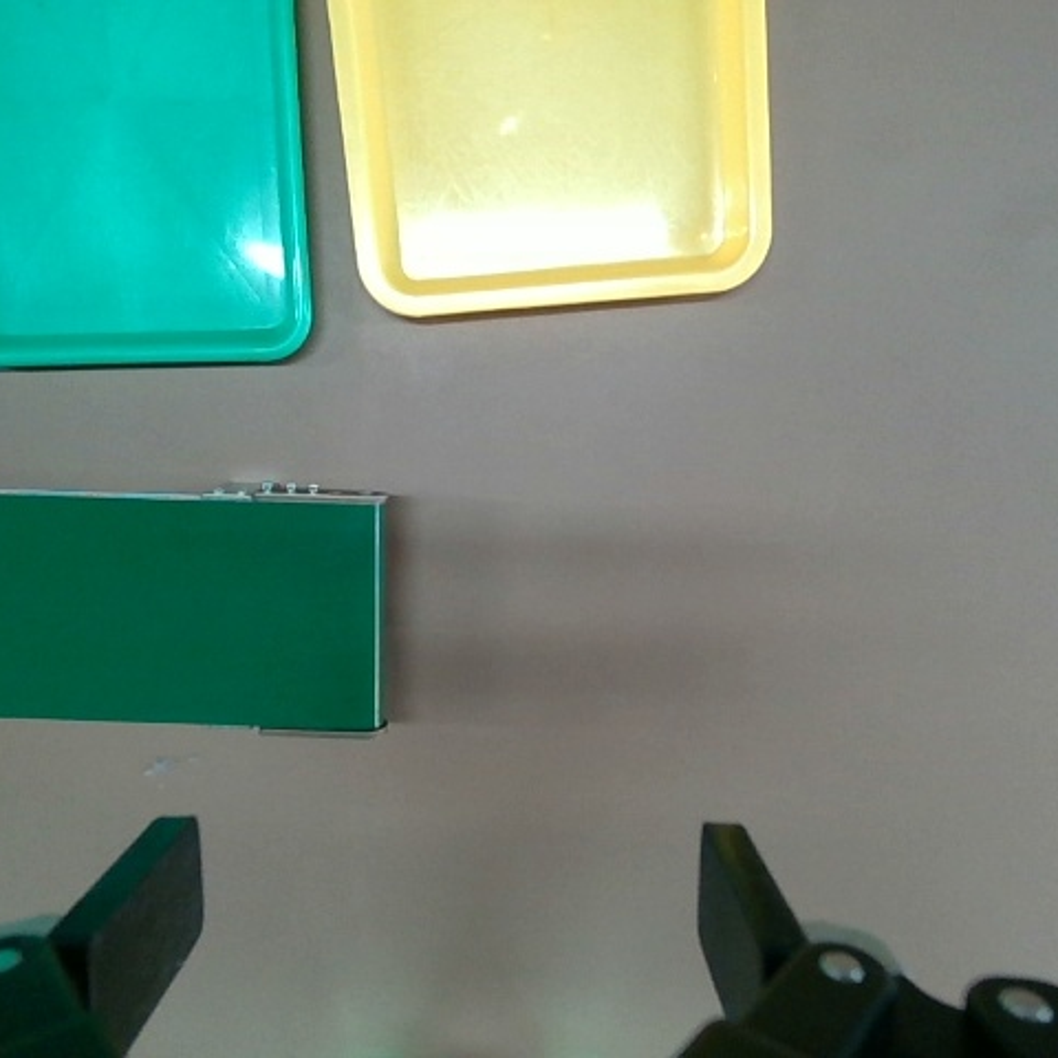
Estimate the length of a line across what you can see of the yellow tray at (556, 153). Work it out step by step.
Physical span ≈ 26.6 cm
Edges: (346, 159), (767, 149)
Span in the image = √((767 - 346)² + (159 - 149)²) = 421 px
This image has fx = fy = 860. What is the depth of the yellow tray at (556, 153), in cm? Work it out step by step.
Depth = focal length · physical span / span in the image = 860 · 26.6 / 421 = 54.3 cm
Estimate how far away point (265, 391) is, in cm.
58.3
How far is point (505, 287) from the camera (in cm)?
55.5
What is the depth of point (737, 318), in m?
0.573
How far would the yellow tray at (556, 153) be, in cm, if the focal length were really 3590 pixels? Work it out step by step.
Depth = focal length · physical span / span in the image = 3590 · 26.6 / 421 = 226.8 cm
